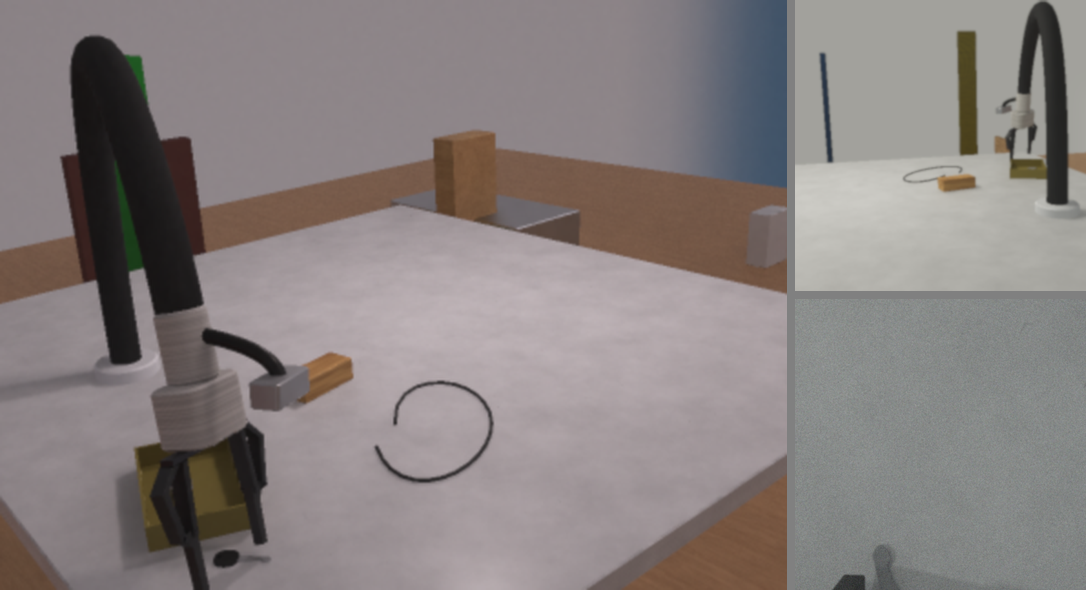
Query: How long would a straight line from the point at (850, 307) to the key at pixel (886, 581) be? No need to be exact. Say it as you would aloud.
Result: twelve centimetres
Query: From where this photo was taken, how far away is the key at pixel (886, 581)? No need to be exact. Say it as you would aloud.
Result: seventeen centimetres
Query: Between the point at (851, 307) and the point at (930, 332), what's the distance? No need to be exact. Say it as you would aloud.
Result: four centimetres
Query: Need depth of the point at (851, 307) from the camera. No need to be exact. Say it as you would aloud.
Result: eighteen centimetres
Query: Between the point at (827, 301) and the point at (1007, 402), how far is it? No need to be exact. Say it as you would aloud.
Result: nine centimetres
